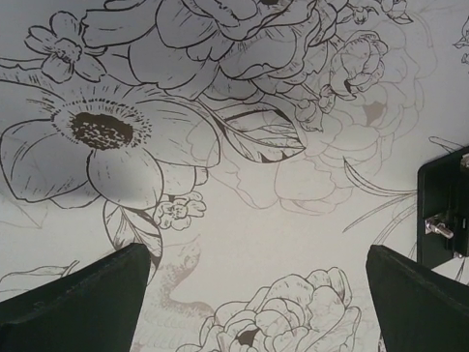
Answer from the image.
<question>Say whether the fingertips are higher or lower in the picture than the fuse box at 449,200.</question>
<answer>lower</answer>
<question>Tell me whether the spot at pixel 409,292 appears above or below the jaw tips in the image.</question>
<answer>below</answer>
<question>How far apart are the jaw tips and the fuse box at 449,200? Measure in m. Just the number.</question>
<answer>0.154</answer>
